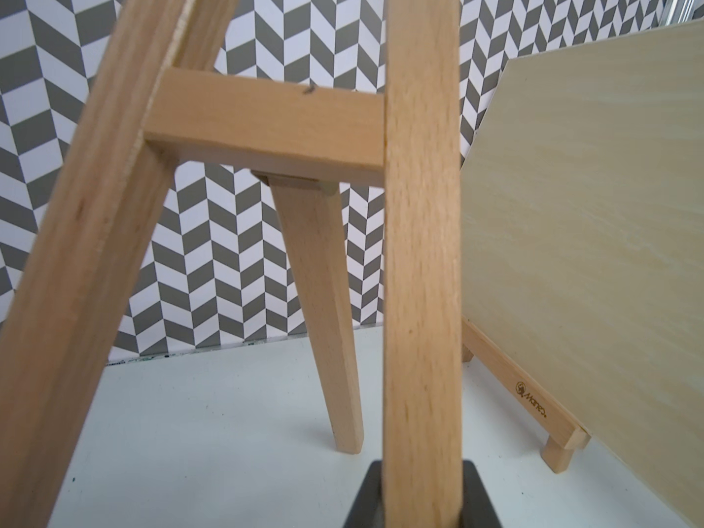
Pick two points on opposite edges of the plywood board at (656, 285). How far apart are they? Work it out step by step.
True size ≈ 31.4 cm
Opposite edges: (656, 30), (656, 491)
Apparent size = 491 - 30 = 461 px
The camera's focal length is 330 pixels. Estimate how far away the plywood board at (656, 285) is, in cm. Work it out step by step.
Depth = focal length × true size / apparent size = 330 × 31.4 / 461 = 22.5 cm
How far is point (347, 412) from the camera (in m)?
0.219
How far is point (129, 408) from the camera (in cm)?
27.0
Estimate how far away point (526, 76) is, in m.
0.393
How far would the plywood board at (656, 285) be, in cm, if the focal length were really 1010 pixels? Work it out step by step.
Depth = focal length × true size / apparent size = 1010 × 31.4 / 461 = 68.8 cm
